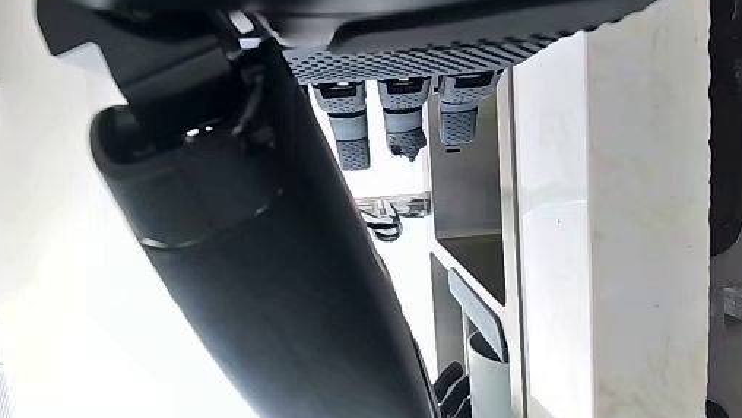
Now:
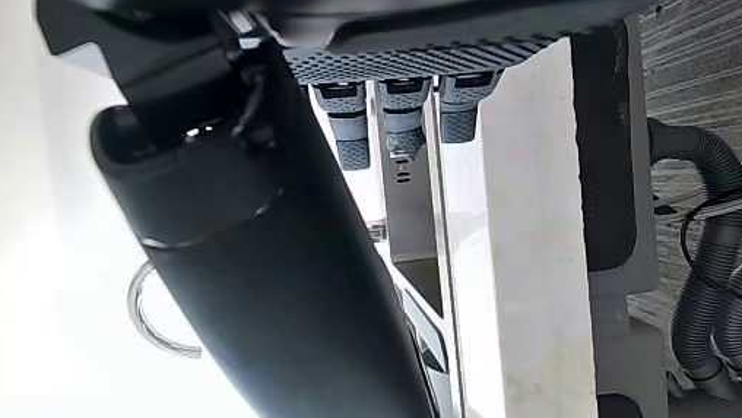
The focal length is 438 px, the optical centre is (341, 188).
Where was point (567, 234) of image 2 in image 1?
[689, 214]
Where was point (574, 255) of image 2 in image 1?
[696, 242]
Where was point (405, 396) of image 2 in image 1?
on the gripper
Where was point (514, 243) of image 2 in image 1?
[620, 223]
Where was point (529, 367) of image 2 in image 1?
[627, 374]
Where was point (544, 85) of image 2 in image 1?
[670, 24]
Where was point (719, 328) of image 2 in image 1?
out of view
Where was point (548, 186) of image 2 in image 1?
[669, 152]
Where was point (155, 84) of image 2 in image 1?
on the gripper
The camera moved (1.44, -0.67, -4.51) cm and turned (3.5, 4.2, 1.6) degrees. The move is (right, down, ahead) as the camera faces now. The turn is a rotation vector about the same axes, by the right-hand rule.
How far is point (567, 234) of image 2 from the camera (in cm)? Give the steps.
In image 1: (689, 214)
Lens distortion: small
With the camera's turn undone = (689, 214) rotated by (-3.5, -4.2, -1.6) degrees = (642, 230)
Disparity in x = 642 - 567 = 75 px
Pixels from centre = 642 - 341 = 301 px
Depth = (focal length * move right - pixels from centre * move ahead) / disparity = (438 * 1.44 - 301 * (-4.51)) / 75 = (630.72 - (-1357.51)) / 75 = 1988.23 / 75 = 26.5 cm
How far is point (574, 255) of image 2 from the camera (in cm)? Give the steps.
In image 1: (696, 242)
Lens distortion: small
With the camera's turn undone = (696, 242) rotated by (-3.5, -4.2, -1.6) degrees = (650, 257)
Disparity in x = 650 - 574 = 76 px
Pixels from centre = 650 - 341 = 309 px
Depth = (focal length * move right - pixels from centre * move ahead) / disparity = (438 * 1.44 - 309 * (-4.51)) / 76 = (630.72 - (-1393.59)) / 76 = 2024.31 / 76 = 26.6 cm
